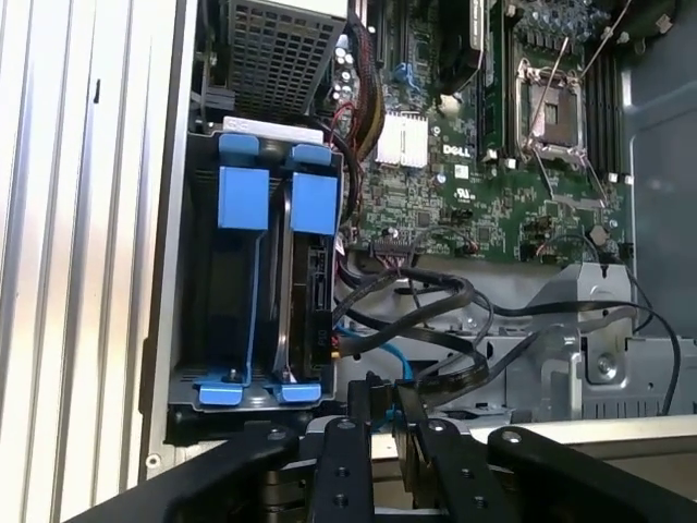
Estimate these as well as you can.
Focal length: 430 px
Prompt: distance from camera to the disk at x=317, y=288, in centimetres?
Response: 19.2 cm

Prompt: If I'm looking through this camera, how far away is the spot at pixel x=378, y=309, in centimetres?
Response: 34.6 cm

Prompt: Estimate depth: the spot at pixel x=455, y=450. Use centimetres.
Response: 10.3 cm

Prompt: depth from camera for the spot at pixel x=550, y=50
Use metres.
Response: 0.406 m

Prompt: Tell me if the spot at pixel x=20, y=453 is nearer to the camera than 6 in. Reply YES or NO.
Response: NO

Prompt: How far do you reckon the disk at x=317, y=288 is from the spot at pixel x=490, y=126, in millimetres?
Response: 250 mm

